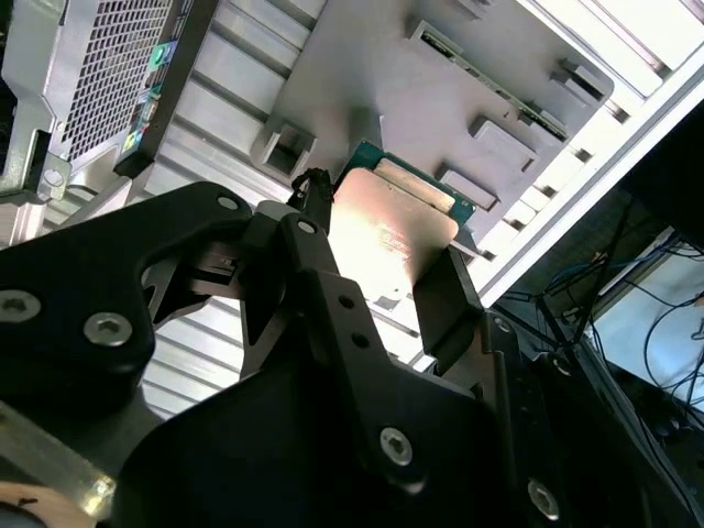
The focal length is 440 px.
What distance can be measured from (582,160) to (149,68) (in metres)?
0.34

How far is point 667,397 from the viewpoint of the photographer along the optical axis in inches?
64.23

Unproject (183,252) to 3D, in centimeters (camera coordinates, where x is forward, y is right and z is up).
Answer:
(9.3, -3.6, 0.2)

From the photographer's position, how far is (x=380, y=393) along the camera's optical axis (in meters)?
0.07

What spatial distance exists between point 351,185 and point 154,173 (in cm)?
30.1

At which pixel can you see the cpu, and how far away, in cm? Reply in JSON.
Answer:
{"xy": [391, 226], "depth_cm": 14.6}

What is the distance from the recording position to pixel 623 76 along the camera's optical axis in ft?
1.09

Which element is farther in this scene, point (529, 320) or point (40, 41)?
point (529, 320)

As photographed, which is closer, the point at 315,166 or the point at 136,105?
the point at 136,105

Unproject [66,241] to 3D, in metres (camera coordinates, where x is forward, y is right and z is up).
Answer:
(0.076, -0.050, 0.003)

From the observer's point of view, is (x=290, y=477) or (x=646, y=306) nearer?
(x=290, y=477)

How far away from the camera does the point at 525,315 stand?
1398mm

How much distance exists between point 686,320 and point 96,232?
67.53 inches

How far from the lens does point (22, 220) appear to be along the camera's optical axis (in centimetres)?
22.2

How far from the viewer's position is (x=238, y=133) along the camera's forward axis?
361mm

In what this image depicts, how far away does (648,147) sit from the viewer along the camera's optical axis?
36.1cm

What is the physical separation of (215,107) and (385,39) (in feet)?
0.47

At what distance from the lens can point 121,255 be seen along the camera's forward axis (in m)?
0.08
